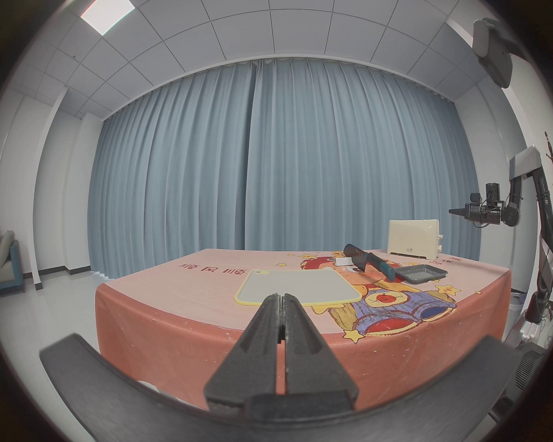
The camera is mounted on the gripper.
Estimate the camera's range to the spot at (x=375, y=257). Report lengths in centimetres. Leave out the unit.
34.5

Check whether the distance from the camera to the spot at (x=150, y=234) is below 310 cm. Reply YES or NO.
YES

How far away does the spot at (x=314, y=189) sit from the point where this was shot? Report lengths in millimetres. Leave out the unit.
1220

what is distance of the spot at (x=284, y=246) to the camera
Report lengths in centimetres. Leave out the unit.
127.3

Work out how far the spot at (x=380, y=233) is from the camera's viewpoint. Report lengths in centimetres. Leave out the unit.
118.7

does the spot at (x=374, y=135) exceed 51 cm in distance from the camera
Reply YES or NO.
YES

